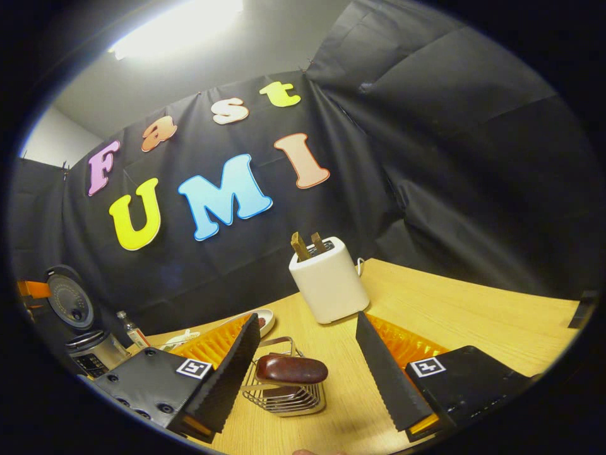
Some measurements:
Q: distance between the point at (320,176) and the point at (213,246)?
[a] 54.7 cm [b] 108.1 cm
[a]
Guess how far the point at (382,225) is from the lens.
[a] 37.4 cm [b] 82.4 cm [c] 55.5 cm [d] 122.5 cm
[b]
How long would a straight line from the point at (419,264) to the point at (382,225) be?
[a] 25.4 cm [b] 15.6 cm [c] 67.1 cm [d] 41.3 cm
[a]
